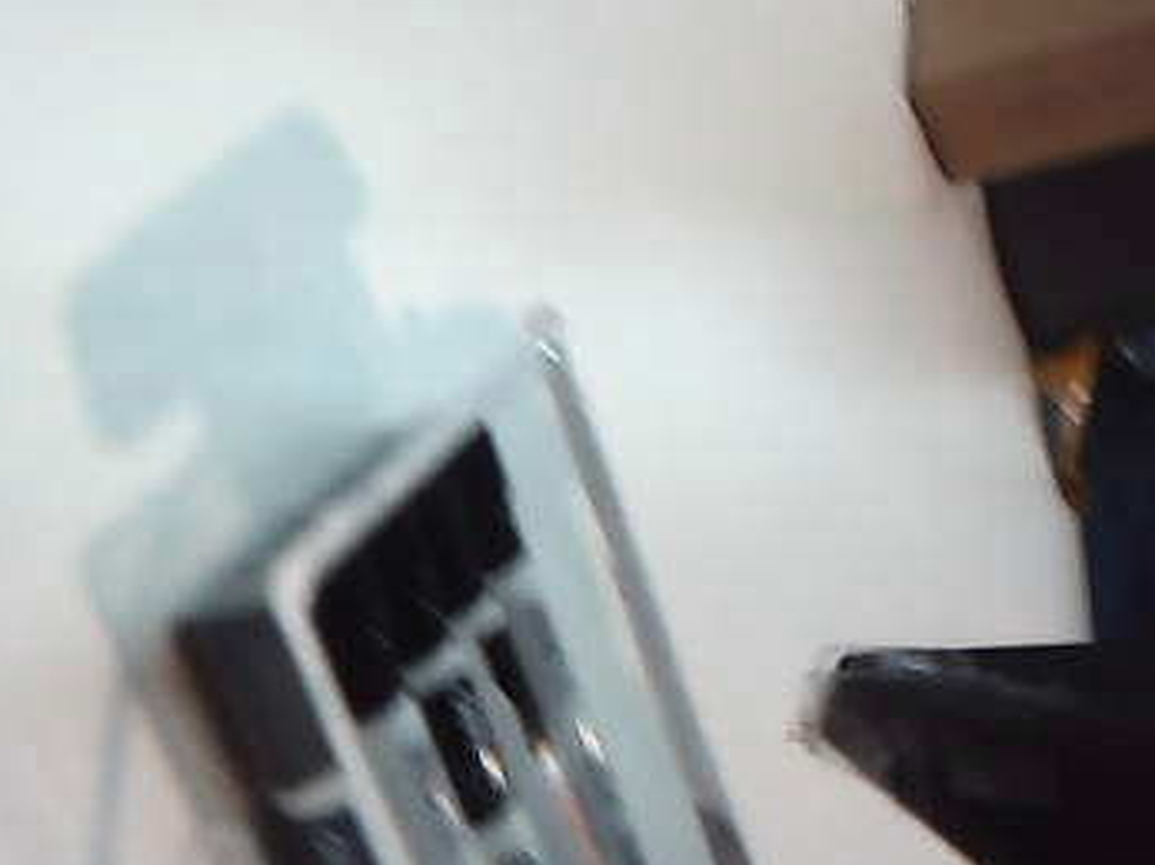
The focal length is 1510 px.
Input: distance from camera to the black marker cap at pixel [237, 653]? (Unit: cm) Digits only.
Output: 22.3
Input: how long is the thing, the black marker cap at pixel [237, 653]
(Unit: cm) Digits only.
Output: 2.8
